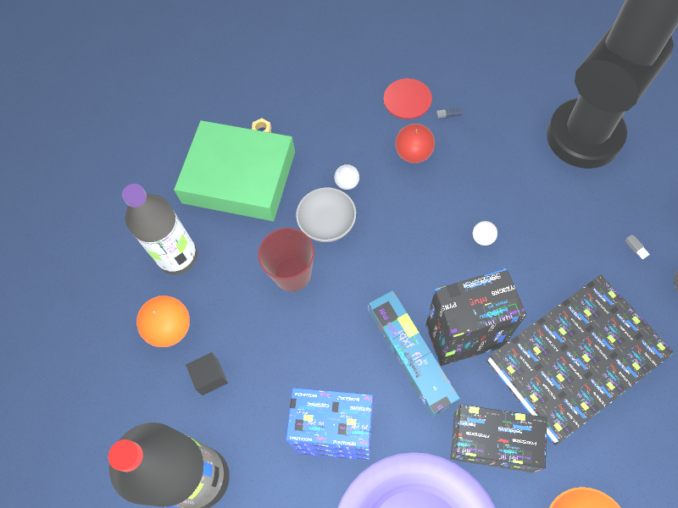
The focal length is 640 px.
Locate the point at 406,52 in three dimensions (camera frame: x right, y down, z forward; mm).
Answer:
(128, -384, 1219)

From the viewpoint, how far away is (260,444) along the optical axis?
944mm

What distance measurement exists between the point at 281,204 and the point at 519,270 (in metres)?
0.411

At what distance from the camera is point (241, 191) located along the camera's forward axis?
1058 mm

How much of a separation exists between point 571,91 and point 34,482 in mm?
1101

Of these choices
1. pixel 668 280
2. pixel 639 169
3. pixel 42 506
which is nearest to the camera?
pixel 42 506

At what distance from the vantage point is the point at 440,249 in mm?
1054

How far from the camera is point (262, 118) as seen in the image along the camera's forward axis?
1.175 metres

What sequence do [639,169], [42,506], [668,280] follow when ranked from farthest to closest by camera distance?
[639,169], [668,280], [42,506]

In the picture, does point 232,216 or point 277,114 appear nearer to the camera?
point 232,216

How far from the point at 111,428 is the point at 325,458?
32.6cm

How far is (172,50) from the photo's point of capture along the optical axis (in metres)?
1.249

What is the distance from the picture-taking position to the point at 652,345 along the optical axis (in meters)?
0.945

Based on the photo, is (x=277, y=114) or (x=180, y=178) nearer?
(x=180, y=178)

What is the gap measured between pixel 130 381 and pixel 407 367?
428mm

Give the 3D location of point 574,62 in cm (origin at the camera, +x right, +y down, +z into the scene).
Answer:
(43.8, -35.8, 119.2)

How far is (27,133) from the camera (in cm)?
118.7

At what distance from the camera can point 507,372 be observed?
3.080ft

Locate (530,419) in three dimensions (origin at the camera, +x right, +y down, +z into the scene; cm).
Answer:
(26.0, 22.5, 86.7)

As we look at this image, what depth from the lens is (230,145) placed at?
109.5cm

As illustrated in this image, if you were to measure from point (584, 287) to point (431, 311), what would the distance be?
0.837 feet

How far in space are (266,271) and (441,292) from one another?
0.883 feet
